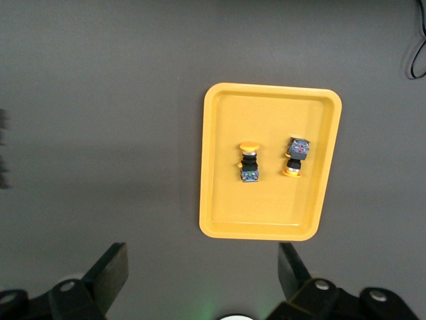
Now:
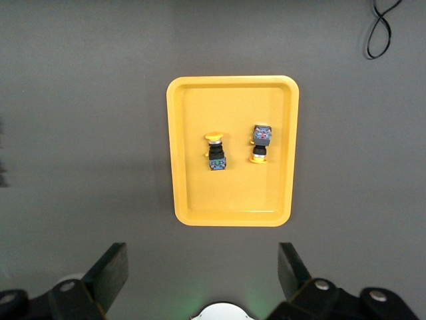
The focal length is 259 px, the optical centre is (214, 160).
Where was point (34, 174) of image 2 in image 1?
[42, 176]
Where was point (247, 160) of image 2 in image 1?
[279, 173]
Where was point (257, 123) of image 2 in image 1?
[293, 136]
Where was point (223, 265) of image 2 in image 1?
[241, 278]
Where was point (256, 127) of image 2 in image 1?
[294, 140]
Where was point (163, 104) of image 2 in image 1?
[196, 109]
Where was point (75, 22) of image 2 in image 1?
[106, 12]
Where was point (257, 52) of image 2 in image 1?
[302, 62]
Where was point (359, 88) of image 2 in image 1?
[397, 107]
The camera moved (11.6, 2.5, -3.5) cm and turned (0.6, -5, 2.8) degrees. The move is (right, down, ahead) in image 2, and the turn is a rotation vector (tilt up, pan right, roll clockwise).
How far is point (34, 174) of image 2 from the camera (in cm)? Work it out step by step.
Same point in image 1: (42, 176)
Lens distortion: small
With the camera's turn undone = (42, 176) rotated by (-0.6, 5, -2.8) degrees = (74, 185)
Shift in x = 74 - 34 = 40 px
Pixels from centre = 74 - 214 = -140 px
Depth = (focal length * move right - pixels from centre * move ahead) / shift = (259 * 11.6 - (-140) * (-3.5)) / 40 = (3004.4 - 490) / 40 = 2514.4 / 40 = 62.9 cm
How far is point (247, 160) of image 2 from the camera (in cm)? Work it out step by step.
Same point in image 1: (279, 173)
Lens distortion: small
With the camera's turn undone = (279, 173) rotated by (-0.6, 5, -2.8) degrees = (304, 172)
Shift in x = 304 - 247 = 57 px
Pixels from centre = 304 - 214 = 90 px
Depth = (focal length * move right - pixels from centre * move ahead) / shift = (259 * 11.6 - 90 * (-3.5)) / 57 = (3004.4 - (-315)) / 57 = 3319.4 / 57 = 58.2 cm
